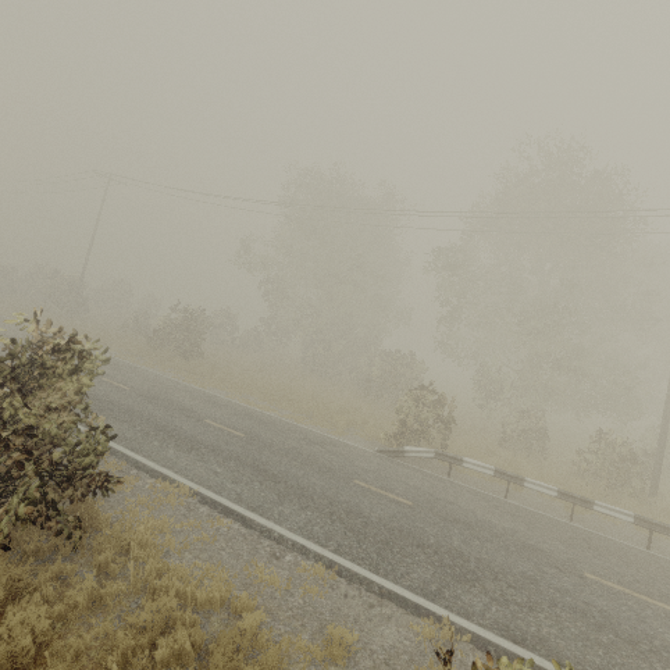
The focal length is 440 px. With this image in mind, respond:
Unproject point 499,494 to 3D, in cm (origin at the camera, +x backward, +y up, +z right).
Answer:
(-1516, -531, 558)

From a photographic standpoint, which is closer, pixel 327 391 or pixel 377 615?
pixel 377 615

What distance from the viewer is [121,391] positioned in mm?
17263

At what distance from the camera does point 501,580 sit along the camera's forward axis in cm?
912

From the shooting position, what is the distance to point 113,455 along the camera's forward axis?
12.0m

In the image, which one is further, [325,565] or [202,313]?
[202,313]

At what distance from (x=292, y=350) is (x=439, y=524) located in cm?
3454

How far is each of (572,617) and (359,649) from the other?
13.8 ft

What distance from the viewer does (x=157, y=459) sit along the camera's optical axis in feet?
39.2

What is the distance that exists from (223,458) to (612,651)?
9.39 metres

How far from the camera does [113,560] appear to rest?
311 inches

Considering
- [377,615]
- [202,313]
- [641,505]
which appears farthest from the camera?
[202,313]

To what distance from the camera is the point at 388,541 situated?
9.85m

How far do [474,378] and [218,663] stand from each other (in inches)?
895

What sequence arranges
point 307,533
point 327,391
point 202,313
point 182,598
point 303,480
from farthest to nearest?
point 202,313, point 327,391, point 303,480, point 307,533, point 182,598

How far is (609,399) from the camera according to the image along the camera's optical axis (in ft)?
79.5

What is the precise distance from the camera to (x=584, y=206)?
23.8 metres

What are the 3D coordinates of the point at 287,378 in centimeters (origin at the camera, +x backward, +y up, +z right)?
(-2821, -264, -289)

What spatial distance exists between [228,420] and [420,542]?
8560mm

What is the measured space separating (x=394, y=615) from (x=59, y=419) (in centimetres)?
622

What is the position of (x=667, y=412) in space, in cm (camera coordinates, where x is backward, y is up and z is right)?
(-1746, -308, 1343)

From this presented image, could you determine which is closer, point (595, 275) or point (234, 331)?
point (595, 275)
